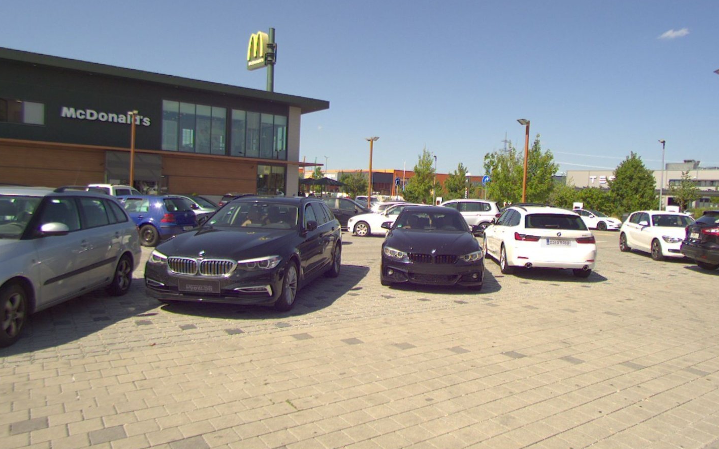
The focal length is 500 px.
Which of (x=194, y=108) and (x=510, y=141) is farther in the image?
(x=194, y=108)

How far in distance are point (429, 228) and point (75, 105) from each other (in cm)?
3327

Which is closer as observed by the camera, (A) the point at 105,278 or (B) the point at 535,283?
(A) the point at 105,278

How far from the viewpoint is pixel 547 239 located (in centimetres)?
991

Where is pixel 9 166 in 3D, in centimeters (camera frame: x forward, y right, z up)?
(3248, -2242, 355)

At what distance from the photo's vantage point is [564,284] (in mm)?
9472

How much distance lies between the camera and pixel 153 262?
6.49 m

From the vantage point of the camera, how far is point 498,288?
29.1 feet

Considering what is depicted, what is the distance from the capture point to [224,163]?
4014 centimetres

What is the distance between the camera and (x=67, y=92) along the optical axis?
33928mm

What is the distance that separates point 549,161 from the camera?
91.9 ft

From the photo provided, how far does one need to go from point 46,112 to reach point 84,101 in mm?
2368

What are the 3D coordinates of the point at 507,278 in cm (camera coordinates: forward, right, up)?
(990, 292, -103)

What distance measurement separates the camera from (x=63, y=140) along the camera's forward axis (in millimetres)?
33950

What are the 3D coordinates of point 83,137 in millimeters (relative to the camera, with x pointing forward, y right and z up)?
(34599, -18918, 5738)

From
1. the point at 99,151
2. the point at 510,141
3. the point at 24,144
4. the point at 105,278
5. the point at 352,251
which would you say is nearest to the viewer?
the point at 105,278

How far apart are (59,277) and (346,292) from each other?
3.98 m

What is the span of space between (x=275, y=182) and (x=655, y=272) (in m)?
43.7

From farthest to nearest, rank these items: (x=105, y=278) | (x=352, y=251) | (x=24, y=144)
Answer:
(x=24, y=144) > (x=352, y=251) > (x=105, y=278)

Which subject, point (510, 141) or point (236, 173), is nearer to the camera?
point (510, 141)

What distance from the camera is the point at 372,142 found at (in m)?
37.8

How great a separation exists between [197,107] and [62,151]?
9.96 meters

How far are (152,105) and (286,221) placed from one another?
33.4 metres
